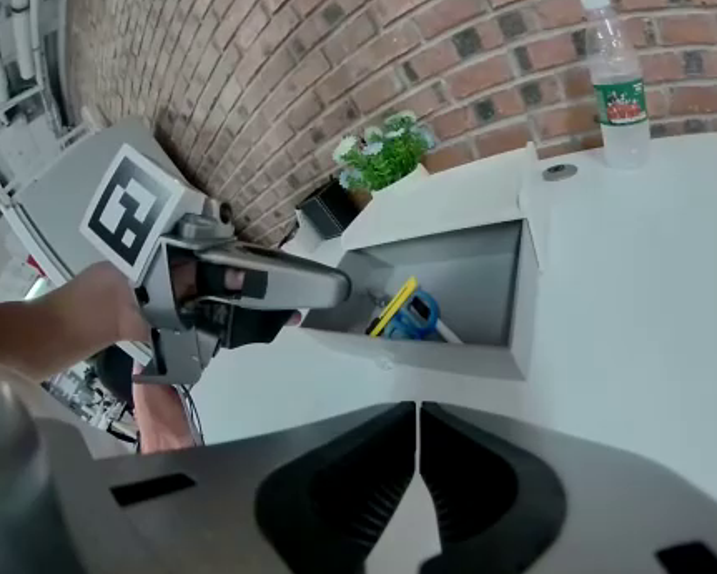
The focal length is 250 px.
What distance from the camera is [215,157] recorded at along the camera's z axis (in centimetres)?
79.1

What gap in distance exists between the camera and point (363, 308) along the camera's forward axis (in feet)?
1.09

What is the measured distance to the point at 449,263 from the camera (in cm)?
28.0

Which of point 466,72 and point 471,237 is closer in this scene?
point 471,237

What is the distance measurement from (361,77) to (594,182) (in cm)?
44.4

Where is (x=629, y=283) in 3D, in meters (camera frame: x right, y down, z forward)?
(0.215, -0.002, 0.129)

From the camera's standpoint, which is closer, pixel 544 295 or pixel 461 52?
pixel 544 295

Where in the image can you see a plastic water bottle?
[614,80]

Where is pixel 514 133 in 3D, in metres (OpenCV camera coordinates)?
(0.259, -0.274, 0.341)

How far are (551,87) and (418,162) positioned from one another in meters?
0.27

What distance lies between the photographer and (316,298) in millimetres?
183

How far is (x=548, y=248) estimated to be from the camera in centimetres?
21.0

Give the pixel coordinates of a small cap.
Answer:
(598, 0)

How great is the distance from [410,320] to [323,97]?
1.668ft

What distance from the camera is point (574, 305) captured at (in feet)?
0.51

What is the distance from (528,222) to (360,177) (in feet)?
1.17

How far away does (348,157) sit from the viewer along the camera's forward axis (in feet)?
1.29

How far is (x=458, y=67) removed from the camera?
312mm

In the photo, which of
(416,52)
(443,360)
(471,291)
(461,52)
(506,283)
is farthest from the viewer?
(416,52)
